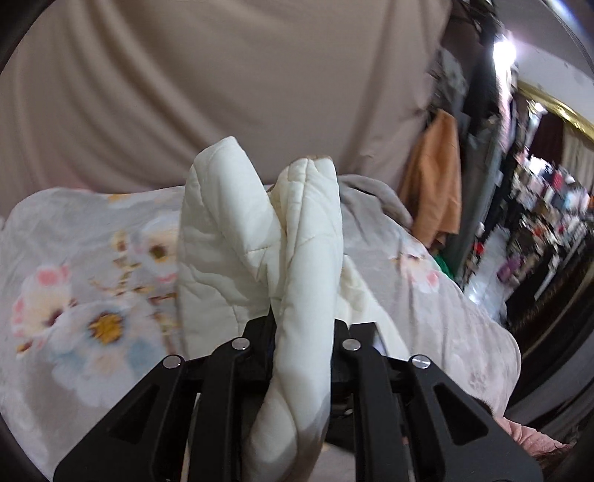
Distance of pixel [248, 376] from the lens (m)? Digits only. 0.067
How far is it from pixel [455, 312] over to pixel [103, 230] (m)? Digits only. 0.867
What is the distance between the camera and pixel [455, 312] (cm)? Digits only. 47.4
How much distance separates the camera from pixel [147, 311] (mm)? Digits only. 293
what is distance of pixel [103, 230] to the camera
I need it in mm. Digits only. 364
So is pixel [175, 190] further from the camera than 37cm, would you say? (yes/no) Yes
